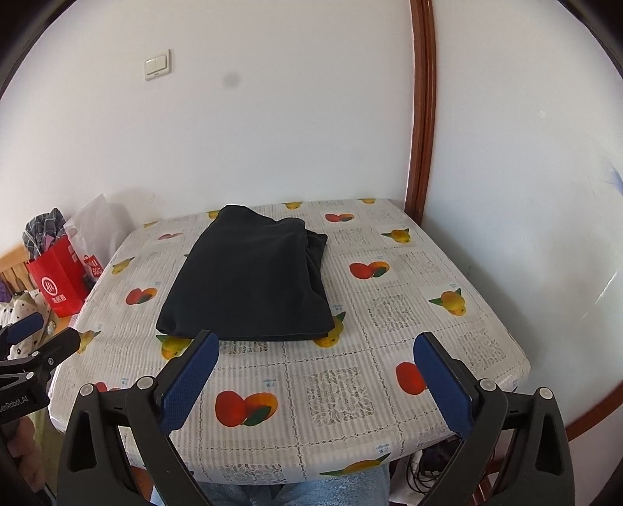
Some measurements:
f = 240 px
(1) In this photo, does point (x=229, y=157) lie less than 30 centimeters from the point the shot was taken from? (yes/no)
Solution: no
(2) Which one's nearer, point (x=209, y=163) or point (x=445, y=436)? Tell me briefly.
Solution: Point (x=445, y=436) sits closer.
(3) distance from camera to point (x=458, y=279)? Roughly is fine. Tell me briefly.
Solution: Close to 45 centimeters.
(4) Point (x=477, y=174) or point (x=362, y=392), which one's closer? Tell me briefly.
Solution: I'd say point (x=362, y=392).
(5) How far would I have to move to get from point (x=255, y=443) to point (x=477, y=174) in a straight line? Roughly is fine. Tell me briefly.
Solution: Around 72 centimeters.
(6) From the camera, how far is point (x=255, y=443)? Roughly is fine. Tell me briefly.
Solution: Point (x=255, y=443) sits about 22 centimeters away.
